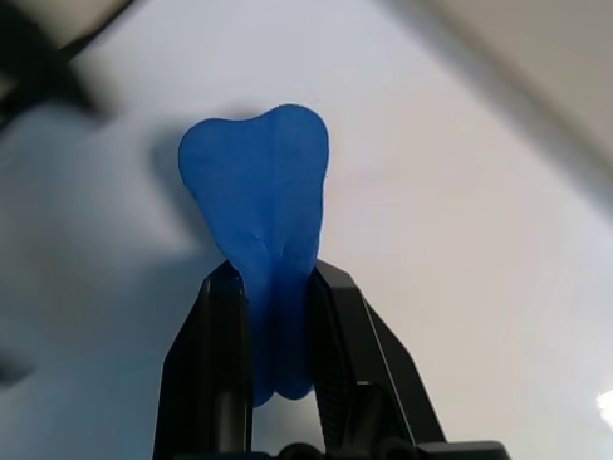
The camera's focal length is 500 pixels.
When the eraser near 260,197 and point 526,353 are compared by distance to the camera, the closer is the eraser near 260,197.
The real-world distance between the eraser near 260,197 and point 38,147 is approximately 0.09 m.
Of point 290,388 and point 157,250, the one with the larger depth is point 157,250.
